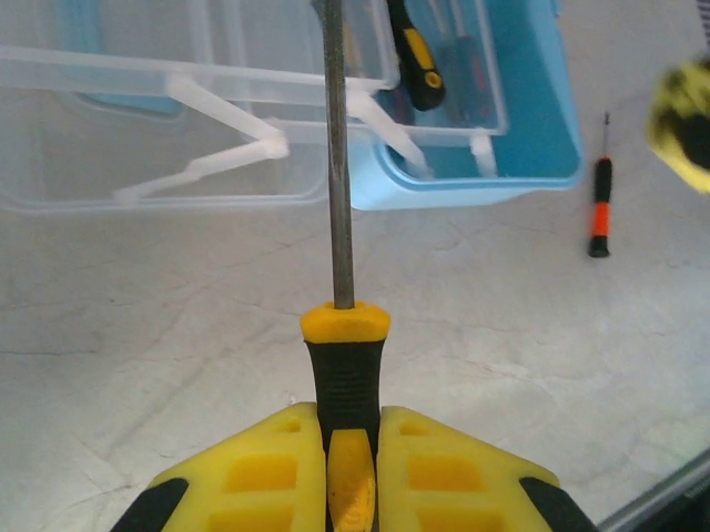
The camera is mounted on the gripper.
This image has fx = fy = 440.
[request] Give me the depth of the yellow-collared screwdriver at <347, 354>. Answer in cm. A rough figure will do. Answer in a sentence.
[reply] The distance from the camera to the yellow-collared screwdriver at <347, 354> is 8 cm.
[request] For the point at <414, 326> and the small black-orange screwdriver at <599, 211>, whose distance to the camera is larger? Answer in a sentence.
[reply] Between the point at <414, 326> and the small black-orange screwdriver at <599, 211>, the more distant from the lens is the small black-orange screwdriver at <599, 211>.
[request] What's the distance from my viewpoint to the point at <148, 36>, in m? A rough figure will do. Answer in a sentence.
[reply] The camera sees the point at <148, 36> at a depth of 0.24 m.
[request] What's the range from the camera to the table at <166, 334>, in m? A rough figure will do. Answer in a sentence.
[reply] Along the camera's viewing axis, the table at <166, 334> is 0.23 m out.
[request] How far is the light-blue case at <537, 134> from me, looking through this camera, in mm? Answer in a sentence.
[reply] Seen from the camera, the light-blue case at <537, 134> lies at a depth of 302 mm.
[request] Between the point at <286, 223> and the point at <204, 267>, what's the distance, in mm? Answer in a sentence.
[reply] The 3D distance between the point at <286, 223> and the point at <204, 267> comes to 55 mm.
